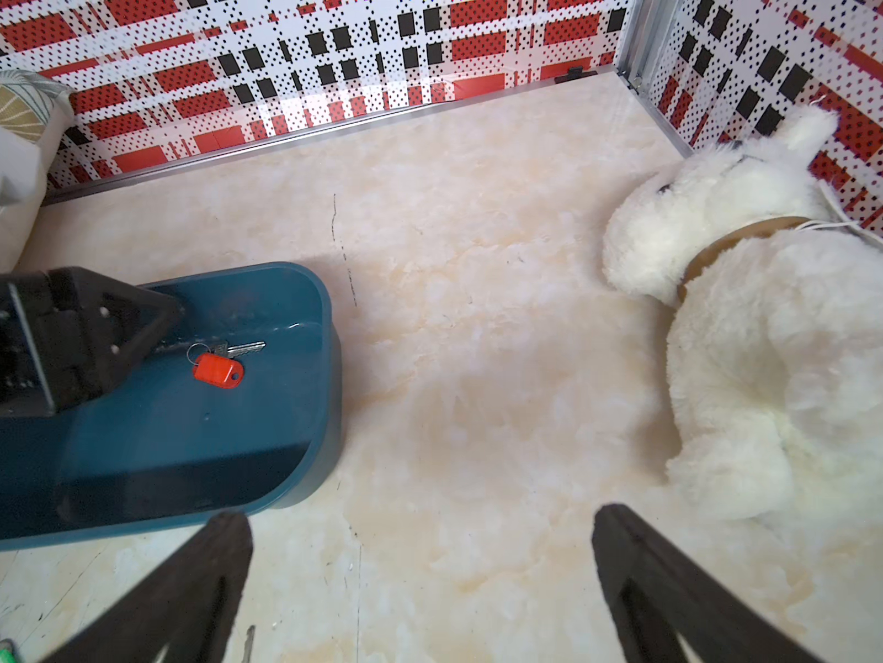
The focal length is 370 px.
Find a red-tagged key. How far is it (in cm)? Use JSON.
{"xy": [221, 371], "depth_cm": 30.8}
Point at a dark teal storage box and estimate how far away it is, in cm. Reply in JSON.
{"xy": [177, 450], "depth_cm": 29.0}
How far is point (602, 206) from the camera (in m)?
0.36
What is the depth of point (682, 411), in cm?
23.4
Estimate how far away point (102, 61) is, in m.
0.43
